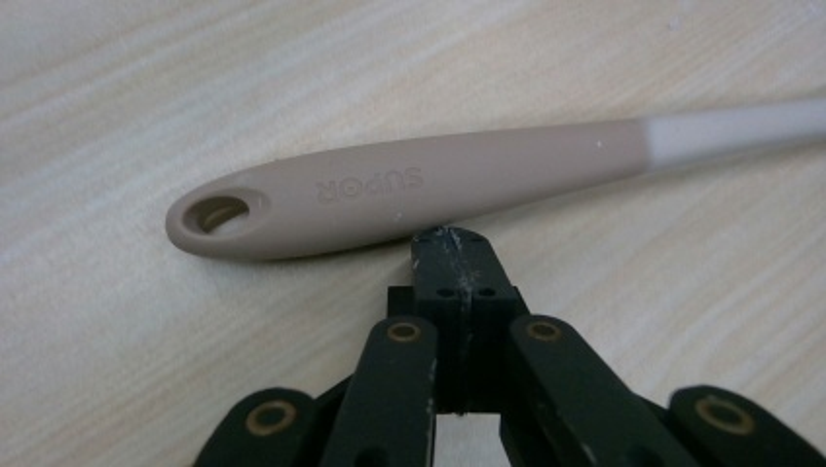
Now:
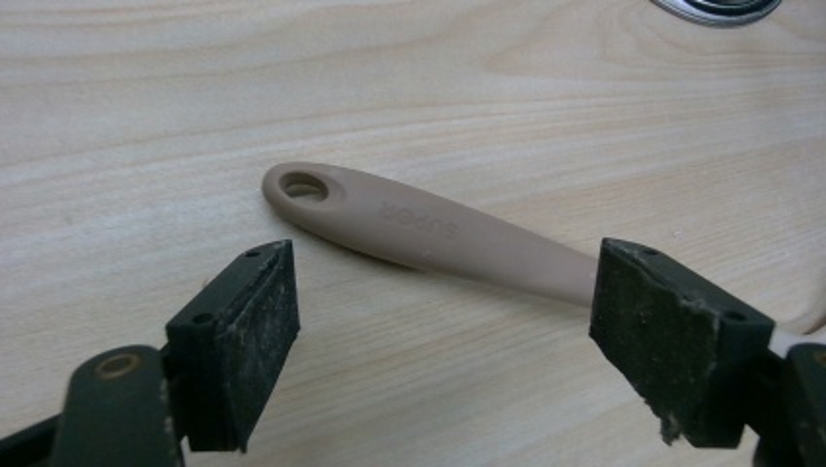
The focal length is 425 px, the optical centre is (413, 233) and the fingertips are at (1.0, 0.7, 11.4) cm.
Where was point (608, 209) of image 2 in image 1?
[577, 20]
